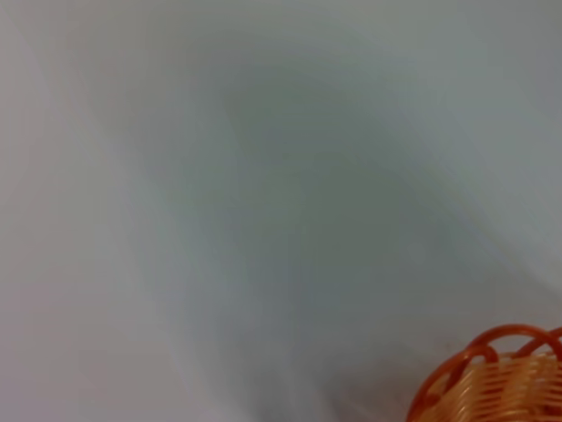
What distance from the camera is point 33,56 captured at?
26.9 cm

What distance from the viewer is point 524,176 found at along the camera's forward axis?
0.911ft

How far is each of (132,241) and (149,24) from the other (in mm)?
115

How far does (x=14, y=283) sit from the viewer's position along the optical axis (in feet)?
0.734

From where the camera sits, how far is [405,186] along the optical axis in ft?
0.870

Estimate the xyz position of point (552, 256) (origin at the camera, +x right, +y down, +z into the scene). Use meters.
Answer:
(0.125, 0.021, 0.259)

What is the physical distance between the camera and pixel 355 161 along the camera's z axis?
0.266 m

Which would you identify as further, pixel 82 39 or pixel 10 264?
pixel 82 39

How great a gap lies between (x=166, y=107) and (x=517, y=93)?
0.183 metres

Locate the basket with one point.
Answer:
(501, 384)

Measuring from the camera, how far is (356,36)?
0.293 m

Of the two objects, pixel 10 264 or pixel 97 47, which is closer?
pixel 10 264

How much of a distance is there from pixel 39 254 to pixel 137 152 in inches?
2.36

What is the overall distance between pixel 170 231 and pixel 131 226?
0.017m

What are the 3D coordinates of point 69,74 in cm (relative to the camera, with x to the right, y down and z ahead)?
(-10.1, -6.5, 26.6)

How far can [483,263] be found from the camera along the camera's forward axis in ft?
0.837

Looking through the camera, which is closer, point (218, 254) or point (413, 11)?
point (218, 254)

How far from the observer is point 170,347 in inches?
8.62
